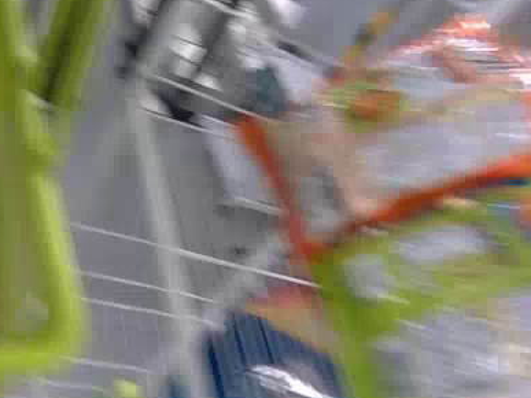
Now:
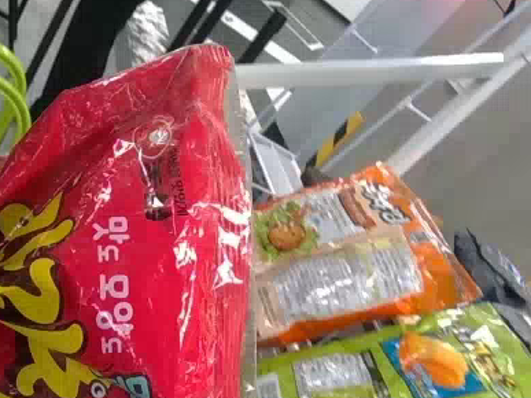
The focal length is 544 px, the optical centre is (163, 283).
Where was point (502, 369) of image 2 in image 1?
out of view
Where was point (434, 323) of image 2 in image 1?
out of view
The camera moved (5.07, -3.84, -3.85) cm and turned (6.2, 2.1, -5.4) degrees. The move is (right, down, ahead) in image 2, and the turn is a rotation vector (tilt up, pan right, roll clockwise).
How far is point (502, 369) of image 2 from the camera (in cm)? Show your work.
In image 1: out of view, so can't triangulate
Estimated depth ≈ 39.0 cm
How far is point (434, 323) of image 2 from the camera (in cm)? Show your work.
In image 1: out of view, so can't triangulate
Estimated depth ≈ 43.5 cm
